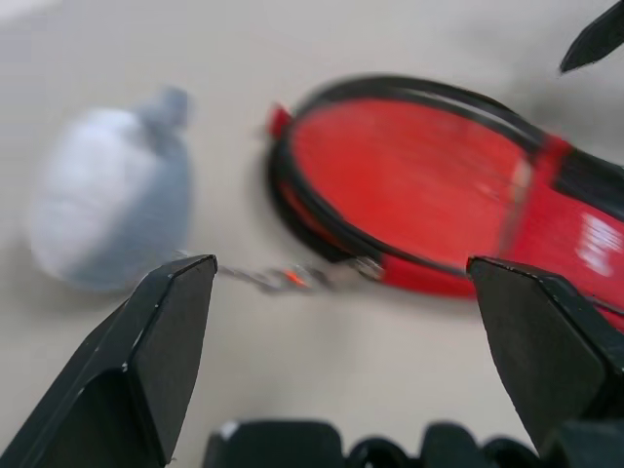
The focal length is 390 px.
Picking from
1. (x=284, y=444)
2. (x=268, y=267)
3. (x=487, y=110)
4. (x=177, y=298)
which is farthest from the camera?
(x=487, y=110)

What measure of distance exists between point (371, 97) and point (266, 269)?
15.3 cm

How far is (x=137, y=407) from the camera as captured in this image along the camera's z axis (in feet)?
0.198

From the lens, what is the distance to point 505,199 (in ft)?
0.764

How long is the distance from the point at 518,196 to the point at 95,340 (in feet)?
0.788

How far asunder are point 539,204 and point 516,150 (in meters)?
0.048

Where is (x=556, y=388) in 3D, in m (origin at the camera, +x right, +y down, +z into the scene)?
(0.044, 0.027, 0.068)

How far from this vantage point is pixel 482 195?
233mm

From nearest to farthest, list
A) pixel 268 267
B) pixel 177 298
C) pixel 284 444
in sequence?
pixel 284 444 → pixel 177 298 → pixel 268 267

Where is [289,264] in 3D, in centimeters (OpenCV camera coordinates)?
(-1.2, 1.5, 20.0)

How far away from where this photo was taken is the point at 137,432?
6.3 centimetres

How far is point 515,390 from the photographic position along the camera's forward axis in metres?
0.081

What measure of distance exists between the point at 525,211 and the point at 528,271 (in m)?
0.169

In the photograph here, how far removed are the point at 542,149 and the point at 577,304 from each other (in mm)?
228

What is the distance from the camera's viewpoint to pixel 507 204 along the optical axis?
0.231 meters

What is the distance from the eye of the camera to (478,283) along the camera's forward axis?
10.1 centimetres

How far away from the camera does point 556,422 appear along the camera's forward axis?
6.7cm

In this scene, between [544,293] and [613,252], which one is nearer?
[544,293]

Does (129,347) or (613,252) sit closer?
(129,347)

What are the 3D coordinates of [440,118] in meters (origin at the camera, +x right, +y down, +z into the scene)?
(0.091, -0.082, 0.271)

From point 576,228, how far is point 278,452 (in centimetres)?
23.2

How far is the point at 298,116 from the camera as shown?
247 mm
